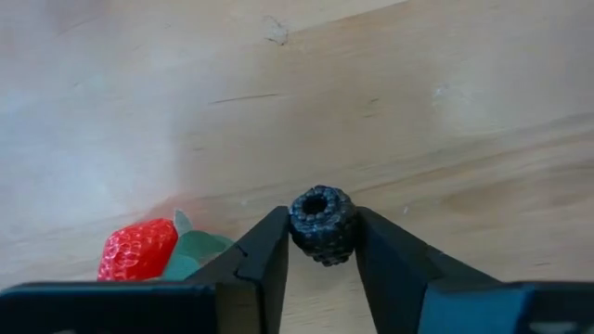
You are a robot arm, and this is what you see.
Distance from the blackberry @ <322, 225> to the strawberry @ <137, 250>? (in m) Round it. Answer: 0.06
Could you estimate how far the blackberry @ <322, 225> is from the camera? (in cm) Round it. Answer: 9
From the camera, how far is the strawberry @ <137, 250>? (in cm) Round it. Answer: 10
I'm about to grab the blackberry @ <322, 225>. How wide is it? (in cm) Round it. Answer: 2
